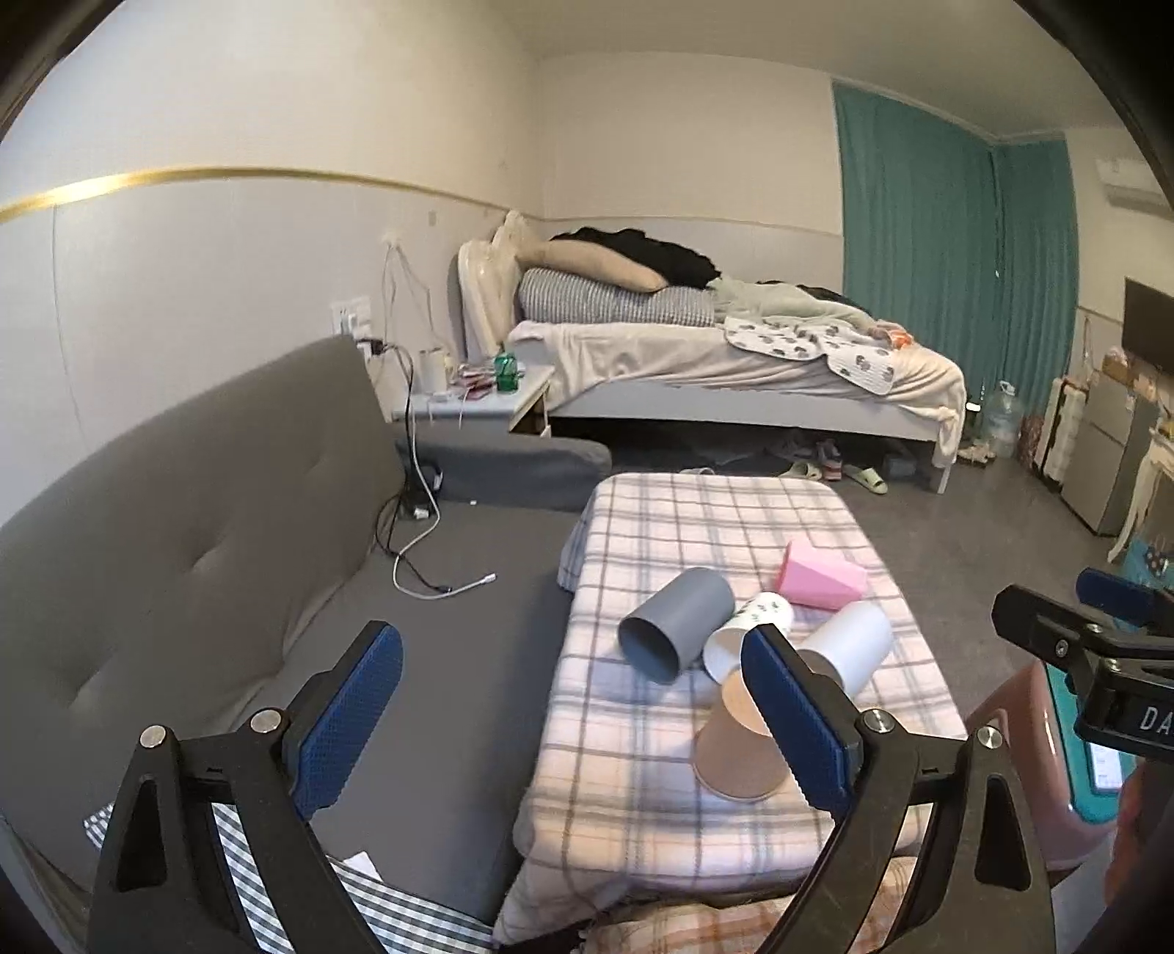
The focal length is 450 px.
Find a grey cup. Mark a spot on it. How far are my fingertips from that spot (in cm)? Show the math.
Where the fingertips would meet: pixel (569, 618), depth: about 13.1 cm
Grey cup: pixel (666, 630), depth: about 35.0 cm
Forward = object depth - fingertip depth = 35.0 - 13.1 = 21.9 cm
Right of the fingertips: about 7.8 cm
Down from the fingertips: about 7.1 cm
Total distance = sqrt(forward^2 + right^2 + down^2) = sqrt(21.9^2 + 7.8^2 + 7.1^2) = 24.3 cm
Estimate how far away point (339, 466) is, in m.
0.853
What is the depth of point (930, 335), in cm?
252.3
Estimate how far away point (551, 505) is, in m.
1.047
